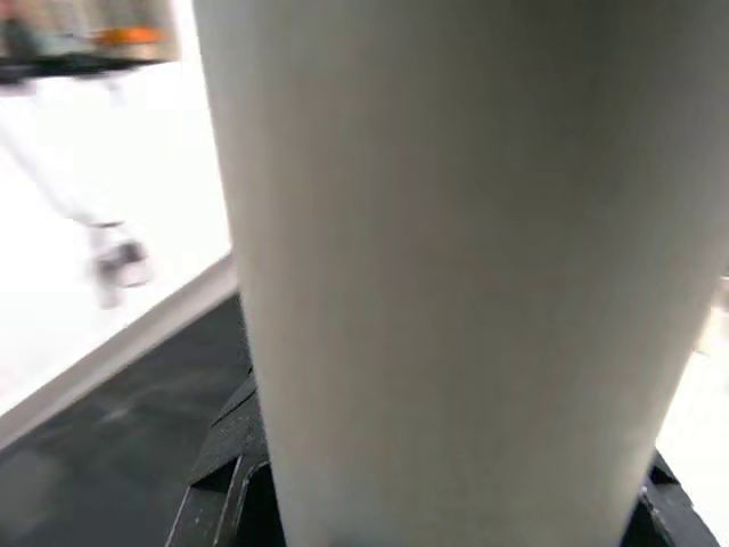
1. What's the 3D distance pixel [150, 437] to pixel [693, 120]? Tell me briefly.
Best guess: 30.2 centimeters.
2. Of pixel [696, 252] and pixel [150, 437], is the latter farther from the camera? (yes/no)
yes
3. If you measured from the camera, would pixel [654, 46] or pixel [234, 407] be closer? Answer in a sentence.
That's pixel [654, 46].
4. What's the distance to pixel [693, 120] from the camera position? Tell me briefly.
Roughly 3.8 centimeters.
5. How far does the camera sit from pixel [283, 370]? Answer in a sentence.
That's 5.0 centimeters.
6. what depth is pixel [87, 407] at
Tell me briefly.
About 29.5 centimeters from the camera.
